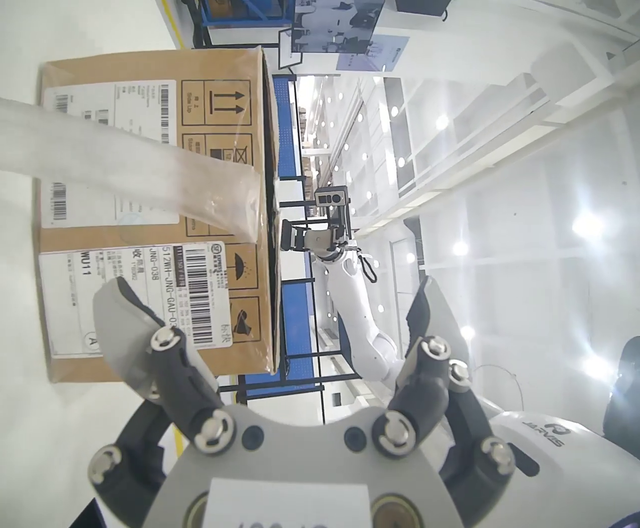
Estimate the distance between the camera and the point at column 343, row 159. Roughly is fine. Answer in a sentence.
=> The camera is 5.9 m from the point at column 343, row 159.
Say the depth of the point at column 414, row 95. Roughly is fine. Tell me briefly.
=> 4.6 m from the camera.
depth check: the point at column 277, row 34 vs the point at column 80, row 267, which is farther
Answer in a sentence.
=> I think the point at column 277, row 34.
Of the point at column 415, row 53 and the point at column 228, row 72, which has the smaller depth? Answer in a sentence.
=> The point at column 228, row 72 is the nearer one.
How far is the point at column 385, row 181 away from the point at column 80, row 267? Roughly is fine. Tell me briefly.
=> 5.9 m or so.
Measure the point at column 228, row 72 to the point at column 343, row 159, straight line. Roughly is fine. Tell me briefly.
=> Around 6.2 m, point to point.
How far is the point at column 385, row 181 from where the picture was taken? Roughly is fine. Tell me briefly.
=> 5.5 m or so.
